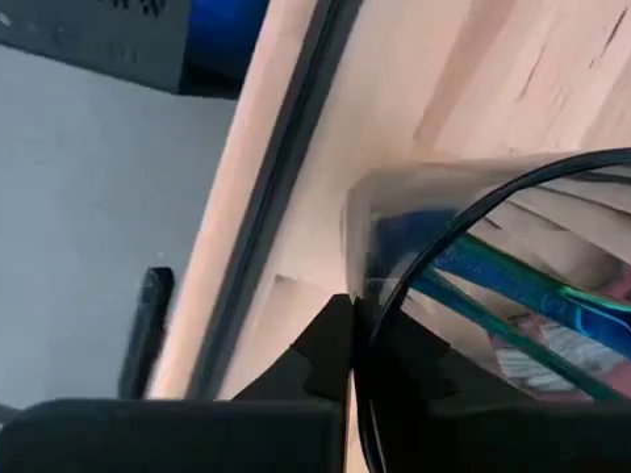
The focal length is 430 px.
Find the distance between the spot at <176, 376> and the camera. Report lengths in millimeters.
273 mm
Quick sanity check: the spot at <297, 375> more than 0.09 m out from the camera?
no
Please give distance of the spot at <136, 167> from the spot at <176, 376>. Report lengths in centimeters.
89 cm
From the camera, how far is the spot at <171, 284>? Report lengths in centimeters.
29 cm
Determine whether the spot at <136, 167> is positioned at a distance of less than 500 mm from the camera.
no
